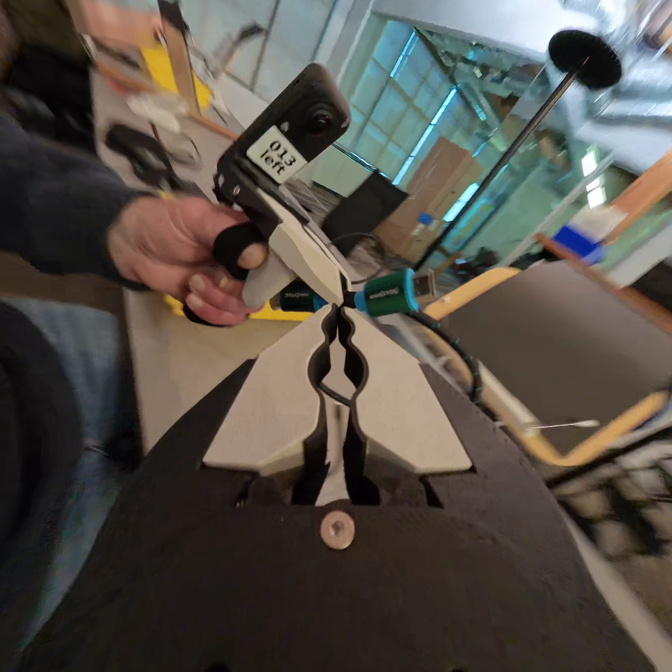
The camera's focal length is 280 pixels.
Q1. Determine whether pixel (651, 241) is located at a distance greater than 1 m from the camera. (yes/no)
A1. Yes.

Q2. Please compute the straight-line distance between pixel (651, 241) and pixel (557, 493). (Unit: m) Round it.
A2. The 3D distance between pixel (651, 241) and pixel (557, 493) comes to 2.8 m.

Q3. Estimate depth: pixel (326, 144). (Unit: m) Round it.
A3. Pixel (326, 144) is at a depth of 0.2 m.

Q4. Is it the case that pixel (531, 247) lies farther from the camera than pixel (557, 493)? (yes/no)
A4. Yes.

